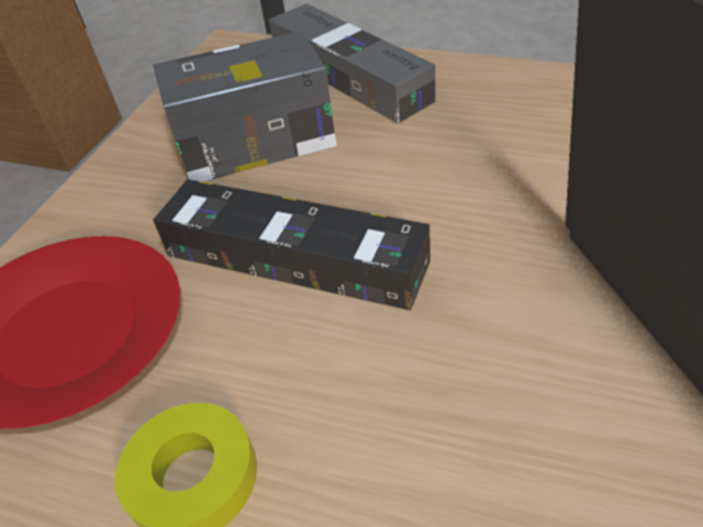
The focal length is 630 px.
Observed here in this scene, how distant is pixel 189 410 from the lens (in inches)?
13.83

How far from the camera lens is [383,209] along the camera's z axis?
478 millimetres

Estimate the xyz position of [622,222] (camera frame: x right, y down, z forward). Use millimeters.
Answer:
(156, -24, 357)

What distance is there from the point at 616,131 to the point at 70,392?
339 mm

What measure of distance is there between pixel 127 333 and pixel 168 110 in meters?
0.166

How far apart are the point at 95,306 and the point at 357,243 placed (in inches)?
7.13

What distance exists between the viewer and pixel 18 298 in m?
0.439

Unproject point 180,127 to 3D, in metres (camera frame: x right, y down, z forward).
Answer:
(-0.127, -0.101, 0.481)

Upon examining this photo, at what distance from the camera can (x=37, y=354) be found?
0.408 meters

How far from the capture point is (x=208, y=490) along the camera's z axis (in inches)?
12.53

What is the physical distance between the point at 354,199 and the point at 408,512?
246 mm

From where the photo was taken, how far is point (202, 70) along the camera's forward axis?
49.6cm

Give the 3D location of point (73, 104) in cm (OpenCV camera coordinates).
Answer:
(-89.7, -51.4, 210.5)

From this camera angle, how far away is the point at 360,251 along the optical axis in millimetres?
397

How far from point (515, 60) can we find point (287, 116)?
0.821 ft

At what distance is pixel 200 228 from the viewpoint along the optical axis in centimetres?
42.6

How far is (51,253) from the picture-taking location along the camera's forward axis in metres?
0.458
